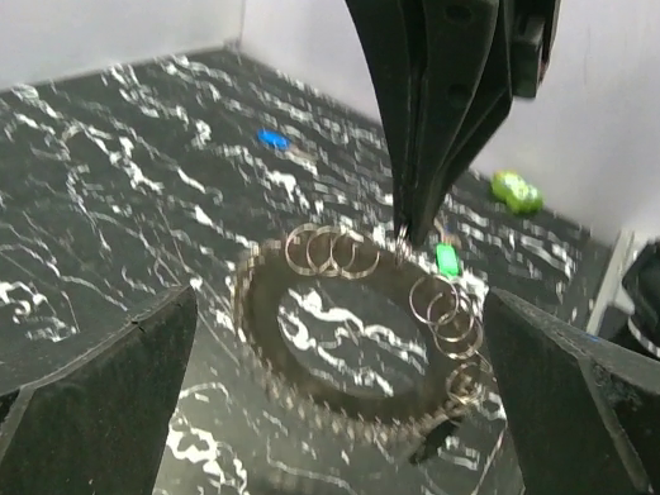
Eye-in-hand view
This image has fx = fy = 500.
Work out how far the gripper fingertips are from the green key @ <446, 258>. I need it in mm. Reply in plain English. About 431 mm straight-line.
